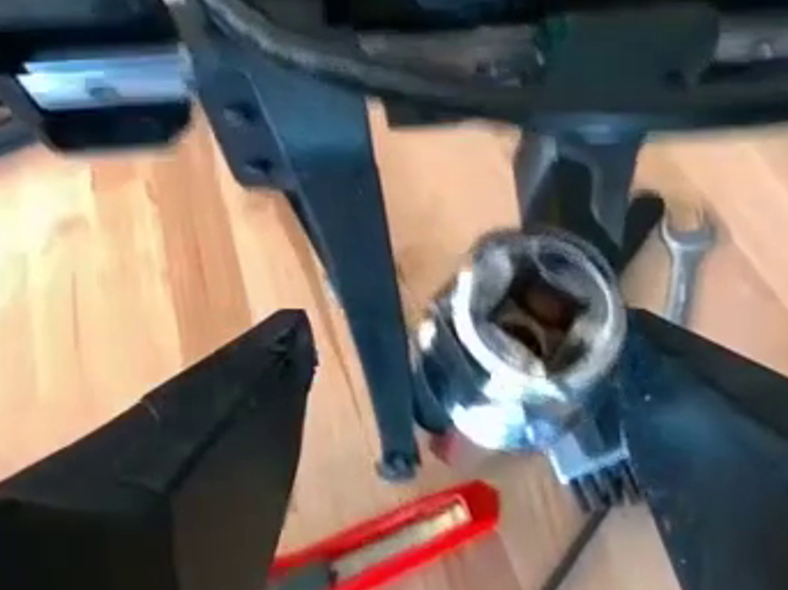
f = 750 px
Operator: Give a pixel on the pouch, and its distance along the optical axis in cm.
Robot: No pouch in view, so I can't say.
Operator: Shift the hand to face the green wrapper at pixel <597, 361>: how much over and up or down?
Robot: I don't see any green wrapper in this image.
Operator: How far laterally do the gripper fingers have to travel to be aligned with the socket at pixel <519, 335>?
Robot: Right by 0.5 centimetres
